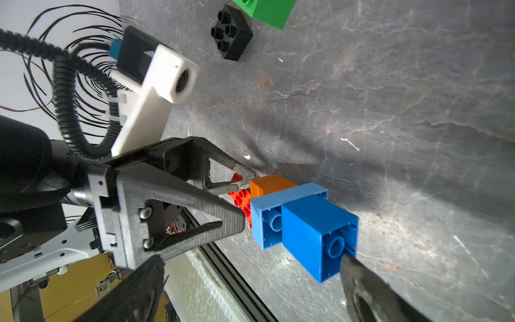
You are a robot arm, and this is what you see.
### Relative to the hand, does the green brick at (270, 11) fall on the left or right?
right

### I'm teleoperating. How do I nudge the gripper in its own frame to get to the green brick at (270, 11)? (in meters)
right by 0.013 m, then up by 0.121 m, then forward by 0.107 m

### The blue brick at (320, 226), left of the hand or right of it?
right

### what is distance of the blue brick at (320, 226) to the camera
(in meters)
about 0.104 m

